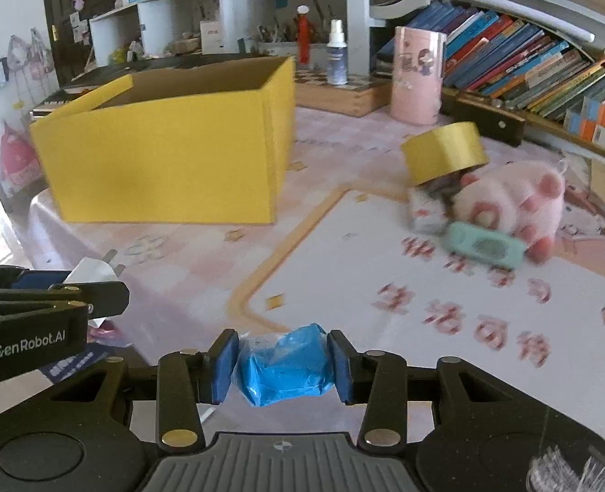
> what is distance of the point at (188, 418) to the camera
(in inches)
2.4 inches
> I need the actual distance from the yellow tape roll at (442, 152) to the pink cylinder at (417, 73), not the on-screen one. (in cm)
26.7 centimetres
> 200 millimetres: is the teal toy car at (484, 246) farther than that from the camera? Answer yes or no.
yes
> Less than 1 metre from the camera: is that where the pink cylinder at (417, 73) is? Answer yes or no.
yes
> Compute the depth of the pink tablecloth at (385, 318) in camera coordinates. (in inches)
8.6 inches
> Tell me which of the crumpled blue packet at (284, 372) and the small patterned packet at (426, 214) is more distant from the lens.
the small patterned packet
